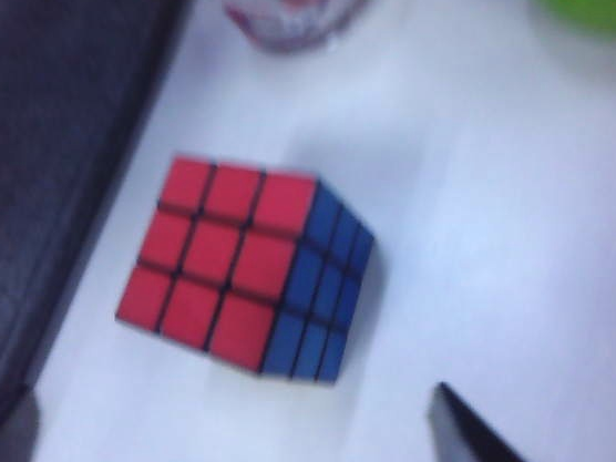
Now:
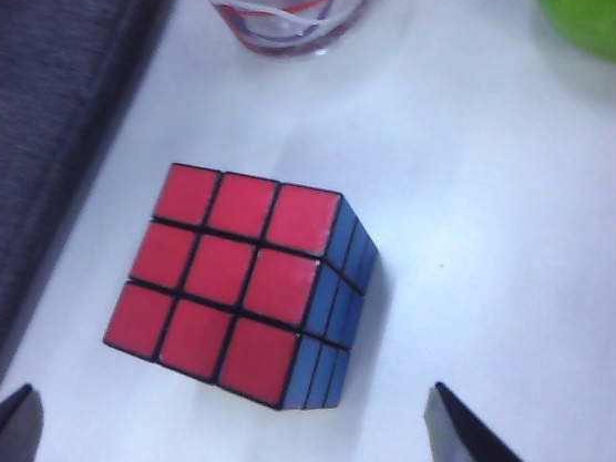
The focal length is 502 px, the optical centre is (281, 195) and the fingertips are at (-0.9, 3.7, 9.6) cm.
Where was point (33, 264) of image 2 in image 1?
[71, 254]
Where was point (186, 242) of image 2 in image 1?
[184, 227]
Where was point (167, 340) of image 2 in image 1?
[167, 315]
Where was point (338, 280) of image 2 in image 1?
[323, 262]
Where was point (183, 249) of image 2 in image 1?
[181, 233]
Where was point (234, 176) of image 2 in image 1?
[226, 168]
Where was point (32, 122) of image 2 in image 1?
[66, 125]
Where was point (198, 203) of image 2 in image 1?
[195, 193]
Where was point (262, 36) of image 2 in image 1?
[268, 36]
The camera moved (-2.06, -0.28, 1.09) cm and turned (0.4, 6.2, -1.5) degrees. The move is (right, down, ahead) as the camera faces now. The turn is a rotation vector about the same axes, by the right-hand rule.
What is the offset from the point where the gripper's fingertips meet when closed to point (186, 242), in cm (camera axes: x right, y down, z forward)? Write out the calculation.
In image 1: (184, 227)
Lens distortion: small
Without the rotation = (184, 227) rotated by (-0.4, -6.2, 1.5) degrees = (125, 228)
Disparity in x = 125 - 186 = -61 px
Pixels from centre = 125 - 281 = -156 px
Depth = (focal length * move right - pixels from centre * move ahead) / disparity = (502 * (-2.06) - (-156) * 1.09) / (-61) = (-1034.12 - (-170.04)) / (-61) = -864.08 / (-61) = 14.2 cm
Right of the camera = (x - centre x) * depth / focal length = (186 - 281) * 14.2 / 502 = -2.7 cm
Down from the camera = (y - centre y) * depth / focal length = (242 - 195) * 14.2 / 502 = 1.3 cm
From the fingertips = (right, down, depth) - fingertips = (-2.7, 1.3, 14.2) - (-0.9, 3.7, 9.6) = (-1.8, -2.4, 4.6) cm
Between the fingers? no
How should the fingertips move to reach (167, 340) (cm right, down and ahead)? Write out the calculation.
In image 1: (167, 315)
Lens distortion: small
Without the rotation = (167, 315) rotated by (-0.4, -6.2, 1.5) degrees = (105, 319)
Disparity in x = 105 - 167 = -62 px
Pixels from centre = 105 - 281 = -176 px
Depth = (focal length * move right - pixels from centre * move ahead) / disparity = (502 * (-2.06) - (-176) * 1.09) / (-62) = (-1034.12 - (-191.84)) / (-62) = -842.28 / (-62) = 13.6 cm
Right of the camera = (x - centre x) * depth / focal length = (167 - 281) * 13.6 / 502 = -3.1 cm
Down from the camera = (y - centre y) * depth / focal length = (340 - 195) * 13.6 / 502 = 3.9 cm
From the fingertips = (right, down, depth) - fingertips = (-3.1, 3.9, 13.6) - (-0.9, 3.7, 9.6) = (-2.2, 0.2, 4.0) cm
Between the fingers? no
